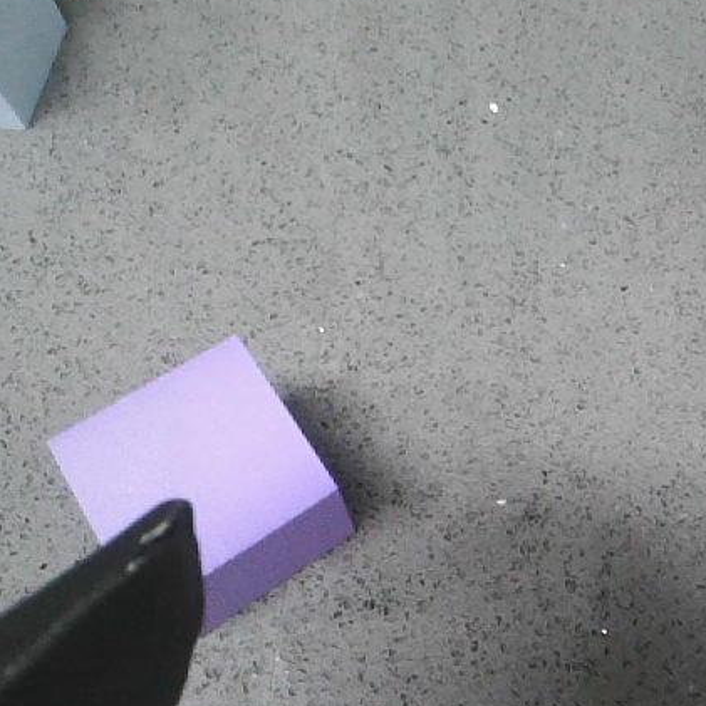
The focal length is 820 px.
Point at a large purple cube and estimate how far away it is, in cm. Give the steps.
Location: (205, 435)
Edge pixels: (138, 389), (268, 590)
Size in pixels = √((268 − 138)² + (590 − 389)²) = 239 px
Physical size ≈ 7.7 cm
Depth = focal length × physical size ÷ size in pixels = 820 × 7.7 ÷ 239 = 26.4 cm
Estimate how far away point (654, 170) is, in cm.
36.1
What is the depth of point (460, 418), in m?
0.309
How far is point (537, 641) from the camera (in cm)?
27.7
